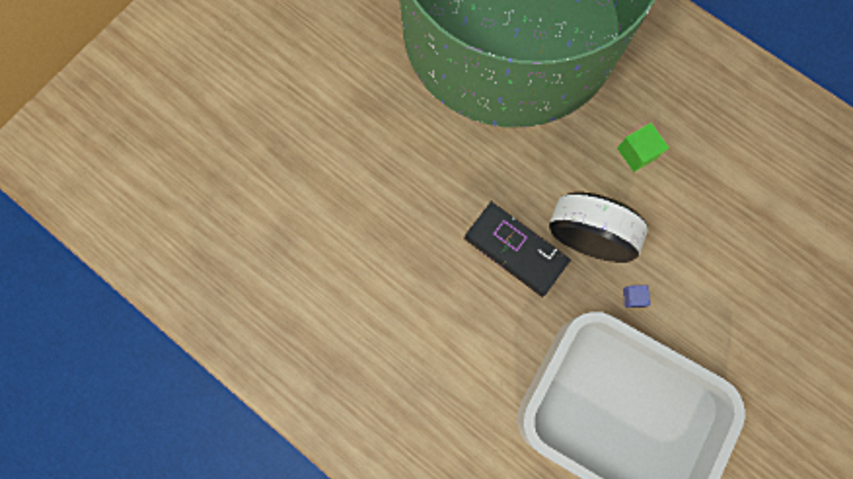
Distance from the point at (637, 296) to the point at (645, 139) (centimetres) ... 15.5
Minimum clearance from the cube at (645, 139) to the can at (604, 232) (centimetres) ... 6.6
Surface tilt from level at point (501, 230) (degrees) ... 0
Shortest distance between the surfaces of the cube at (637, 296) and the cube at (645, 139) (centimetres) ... 11.8
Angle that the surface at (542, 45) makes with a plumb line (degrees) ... 90
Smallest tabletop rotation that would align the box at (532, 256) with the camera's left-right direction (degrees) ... 38
